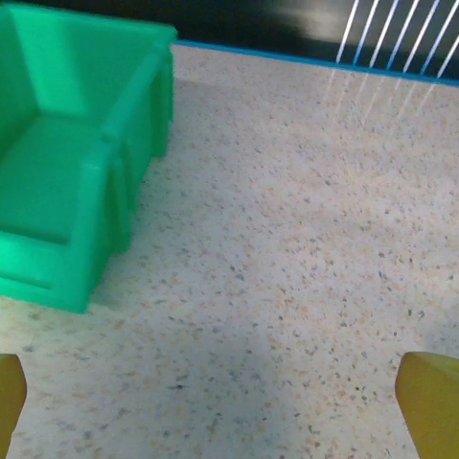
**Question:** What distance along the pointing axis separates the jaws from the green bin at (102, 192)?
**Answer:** 3.1 inches

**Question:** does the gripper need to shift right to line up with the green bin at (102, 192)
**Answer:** Nope

